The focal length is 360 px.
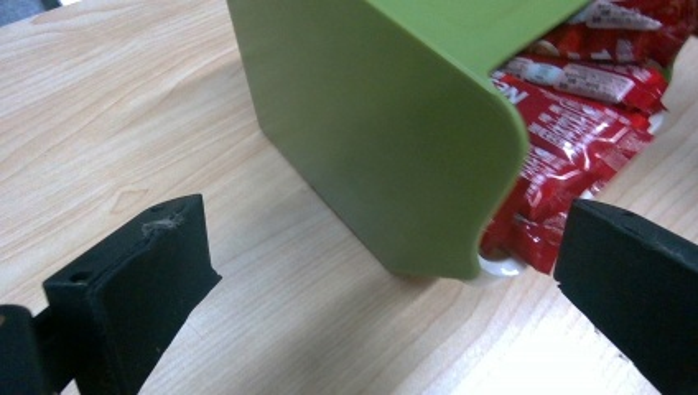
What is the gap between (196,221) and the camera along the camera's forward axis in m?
0.083

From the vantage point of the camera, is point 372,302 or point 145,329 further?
point 372,302

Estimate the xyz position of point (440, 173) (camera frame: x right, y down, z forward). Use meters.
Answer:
(0.026, -0.007, 0.101)

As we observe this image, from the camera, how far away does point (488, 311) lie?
0.178 metres

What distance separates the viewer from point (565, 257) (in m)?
0.082

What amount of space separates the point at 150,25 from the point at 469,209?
283mm

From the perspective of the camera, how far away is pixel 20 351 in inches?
1.80

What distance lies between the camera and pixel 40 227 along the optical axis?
18.8 centimetres

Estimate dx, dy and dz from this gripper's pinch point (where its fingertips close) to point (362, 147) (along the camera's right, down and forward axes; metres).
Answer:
(-0.005, -0.026, 0.017)

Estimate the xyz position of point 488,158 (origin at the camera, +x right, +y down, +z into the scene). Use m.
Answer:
(0.032, -0.009, 0.082)

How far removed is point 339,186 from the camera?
0.172 metres

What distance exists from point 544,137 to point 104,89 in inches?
10.34

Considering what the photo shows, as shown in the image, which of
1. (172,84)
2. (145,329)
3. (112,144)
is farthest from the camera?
(172,84)

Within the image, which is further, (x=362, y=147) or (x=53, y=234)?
(x=53, y=234)

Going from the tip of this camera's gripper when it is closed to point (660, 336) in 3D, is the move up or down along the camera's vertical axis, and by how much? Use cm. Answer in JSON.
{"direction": "down", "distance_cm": 1.8}

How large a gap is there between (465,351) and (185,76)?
24.2cm

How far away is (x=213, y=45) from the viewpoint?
26.1 cm

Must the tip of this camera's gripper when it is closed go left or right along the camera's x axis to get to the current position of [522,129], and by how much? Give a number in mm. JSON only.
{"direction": "right", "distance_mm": 25}

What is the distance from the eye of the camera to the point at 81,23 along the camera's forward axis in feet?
0.873

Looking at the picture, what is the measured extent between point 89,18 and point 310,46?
0.827ft

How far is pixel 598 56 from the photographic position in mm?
154

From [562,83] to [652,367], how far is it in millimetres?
125

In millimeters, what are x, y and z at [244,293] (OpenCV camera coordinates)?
(-52, 48, 177)

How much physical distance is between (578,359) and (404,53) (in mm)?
170

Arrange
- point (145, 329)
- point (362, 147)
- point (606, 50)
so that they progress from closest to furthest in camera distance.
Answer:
point (145, 329) → point (362, 147) → point (606, 50)

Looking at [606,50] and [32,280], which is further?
[32,280]

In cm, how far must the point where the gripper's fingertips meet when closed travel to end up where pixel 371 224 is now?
5.4
